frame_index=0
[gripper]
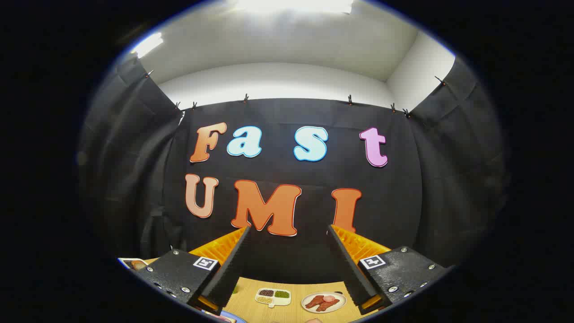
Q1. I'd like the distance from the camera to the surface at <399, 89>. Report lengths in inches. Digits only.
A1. 68.8

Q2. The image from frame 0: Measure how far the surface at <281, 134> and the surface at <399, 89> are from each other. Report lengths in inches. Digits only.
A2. 104.4

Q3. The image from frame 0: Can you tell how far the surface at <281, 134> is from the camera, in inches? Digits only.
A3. 33.5

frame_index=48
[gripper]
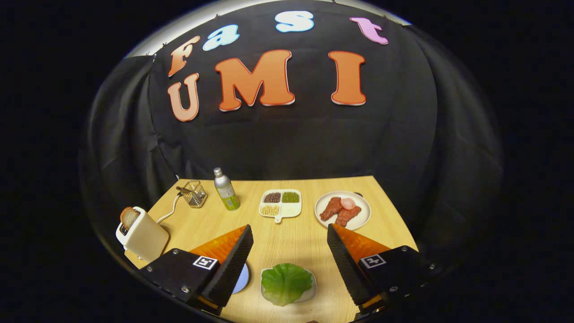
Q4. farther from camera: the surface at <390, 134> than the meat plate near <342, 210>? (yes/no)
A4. yes

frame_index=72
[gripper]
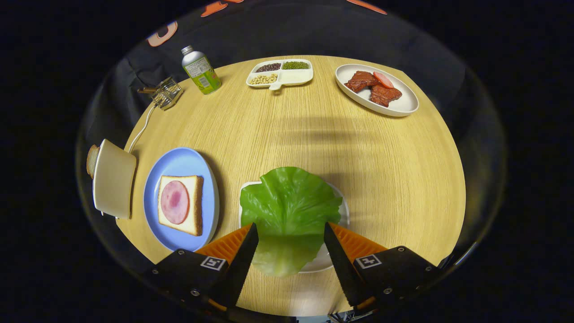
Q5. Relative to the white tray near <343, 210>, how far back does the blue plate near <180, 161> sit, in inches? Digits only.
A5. 1.8

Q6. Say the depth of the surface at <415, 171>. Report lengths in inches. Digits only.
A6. 7.1

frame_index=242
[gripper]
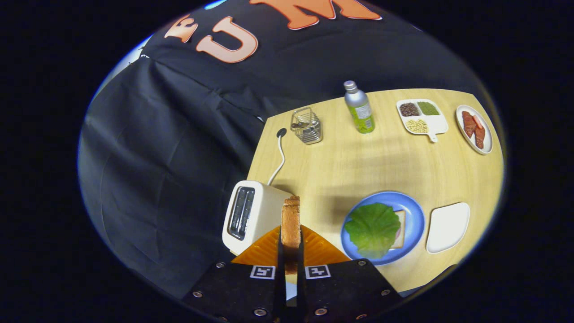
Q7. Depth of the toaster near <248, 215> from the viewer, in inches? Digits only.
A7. 12.1

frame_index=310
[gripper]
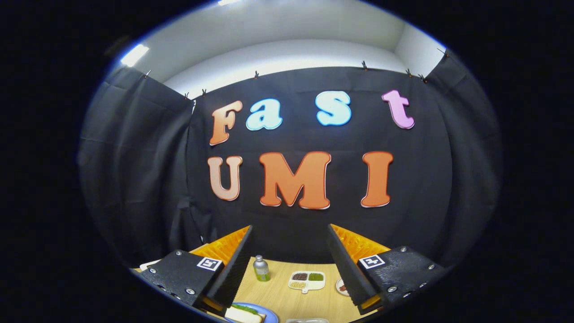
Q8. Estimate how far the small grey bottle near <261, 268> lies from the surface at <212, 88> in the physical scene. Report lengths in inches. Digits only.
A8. 66.5

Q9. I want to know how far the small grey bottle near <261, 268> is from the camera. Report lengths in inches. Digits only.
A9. 17.2

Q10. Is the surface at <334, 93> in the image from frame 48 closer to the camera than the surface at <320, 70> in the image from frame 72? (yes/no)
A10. no

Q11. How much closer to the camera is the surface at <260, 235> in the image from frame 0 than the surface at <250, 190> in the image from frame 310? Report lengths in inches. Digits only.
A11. 4.3

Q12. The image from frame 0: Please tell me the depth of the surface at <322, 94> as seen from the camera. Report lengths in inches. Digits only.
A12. 70.2

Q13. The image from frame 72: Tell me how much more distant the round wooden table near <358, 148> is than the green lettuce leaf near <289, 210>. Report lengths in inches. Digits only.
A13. 2.3

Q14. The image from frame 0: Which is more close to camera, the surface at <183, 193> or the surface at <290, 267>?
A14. surface at <290, 267>

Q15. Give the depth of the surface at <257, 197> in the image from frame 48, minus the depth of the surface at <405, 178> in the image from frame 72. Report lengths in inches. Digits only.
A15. 17.6

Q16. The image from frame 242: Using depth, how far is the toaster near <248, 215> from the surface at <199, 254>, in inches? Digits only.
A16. 27.7

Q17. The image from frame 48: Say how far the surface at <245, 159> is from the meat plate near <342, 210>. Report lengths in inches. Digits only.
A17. 22.1

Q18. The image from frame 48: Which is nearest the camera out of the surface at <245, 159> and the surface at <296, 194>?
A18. surface at <296, 194>

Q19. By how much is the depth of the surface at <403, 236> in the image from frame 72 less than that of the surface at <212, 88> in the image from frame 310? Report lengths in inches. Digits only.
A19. 38.9

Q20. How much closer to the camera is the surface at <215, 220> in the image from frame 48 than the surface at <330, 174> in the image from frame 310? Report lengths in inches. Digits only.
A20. 7.1

